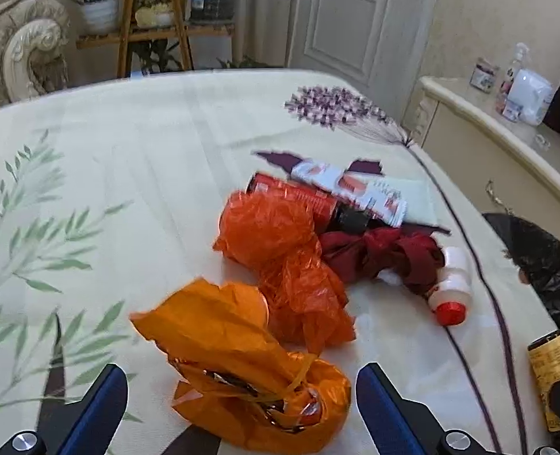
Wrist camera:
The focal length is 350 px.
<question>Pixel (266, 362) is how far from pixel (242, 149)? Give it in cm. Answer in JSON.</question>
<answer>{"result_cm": 19.6}</answer>
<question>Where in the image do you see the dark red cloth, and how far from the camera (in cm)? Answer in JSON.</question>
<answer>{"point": [386, 252], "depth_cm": 17.1}</answer>
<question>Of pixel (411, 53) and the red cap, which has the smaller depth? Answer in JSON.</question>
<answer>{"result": "red cap"}</answer>
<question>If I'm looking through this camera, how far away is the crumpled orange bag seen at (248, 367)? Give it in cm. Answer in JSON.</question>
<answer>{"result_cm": 9.8}</answer>
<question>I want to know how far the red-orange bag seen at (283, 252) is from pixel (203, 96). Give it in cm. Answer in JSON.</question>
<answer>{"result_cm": 24.0}</answer>
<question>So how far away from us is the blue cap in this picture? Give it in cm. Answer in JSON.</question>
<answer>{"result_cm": null}</answer>
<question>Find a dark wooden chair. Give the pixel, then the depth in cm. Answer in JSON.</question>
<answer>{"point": null, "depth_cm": null}</answer>
